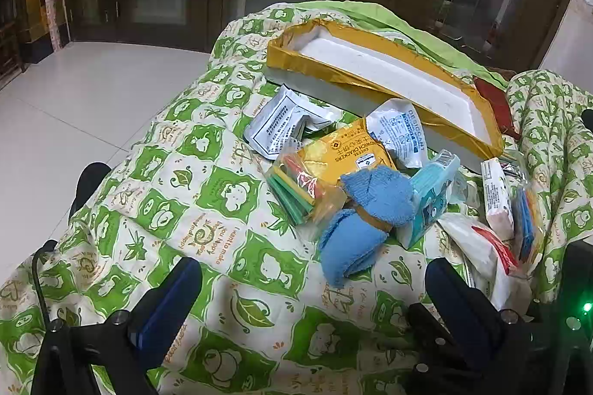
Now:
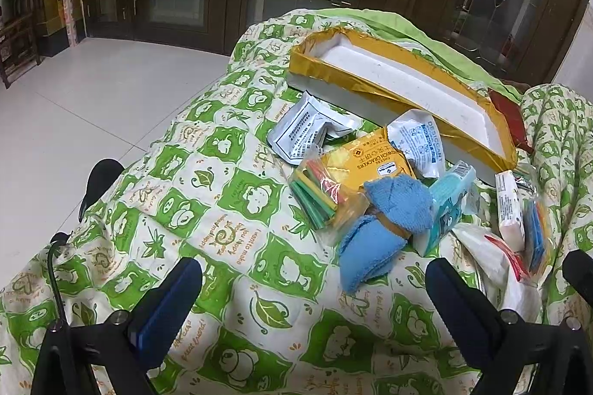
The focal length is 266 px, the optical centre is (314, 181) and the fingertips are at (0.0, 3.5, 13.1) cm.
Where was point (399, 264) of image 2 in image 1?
[383, 258]
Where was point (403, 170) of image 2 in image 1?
[382, 161]
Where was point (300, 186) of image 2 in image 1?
[277, 182]
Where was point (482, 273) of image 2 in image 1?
[470, 265]
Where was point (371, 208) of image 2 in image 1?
[350, 202]
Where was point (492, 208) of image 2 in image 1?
[480, 196]
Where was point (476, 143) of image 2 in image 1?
[460, 131]
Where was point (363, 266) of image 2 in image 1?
[343, 261]
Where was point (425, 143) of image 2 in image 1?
[406, 132]
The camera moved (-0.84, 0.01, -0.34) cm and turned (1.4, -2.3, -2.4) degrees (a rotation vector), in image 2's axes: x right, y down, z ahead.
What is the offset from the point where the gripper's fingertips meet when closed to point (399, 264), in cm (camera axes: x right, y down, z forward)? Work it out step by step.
Match in image 1: (383, 258)
Lens distortion: small
With the camera's turn undone = (383, 258) rotated by (-1.4, 2.3, 2.4) degrees = (392, 269)
Parallax in x = 392 - 399 = -7 px, too small to triangulate
Depth: about 18.4 cm
Right of the camera: about 6.3 cm
Down from the camera: about 6.1 cm
From the fingertips = (right, down, depth) - fingertips = (6.3, 6.1, 18.4) - (0.0, 3.5, 13.1) = (6.3, 2.6, 5.3) cm
Between the fingers? no
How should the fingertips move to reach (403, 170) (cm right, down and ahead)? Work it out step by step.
Match in image 1: (382, 161)
Lens distortion: small
With the camera's turn undone = (382, 161) rotated by (-1.4, 2.3, 2.4) degrees = (394, 170)
Parallax in x = 394 - 403 = -9 px, too small to triangulate
Depth: about 18.4 cm
Right of the camera: about 6.4 cm
Down from the camera: about -0.9 cm
From the fingertips = (right, down, depth) - fingertips = (6.4, -0.9, 18.4) - (0.0, 3.5, 13.1) = (6.4, -4.4, 5.3) cm
Between the fingers? no
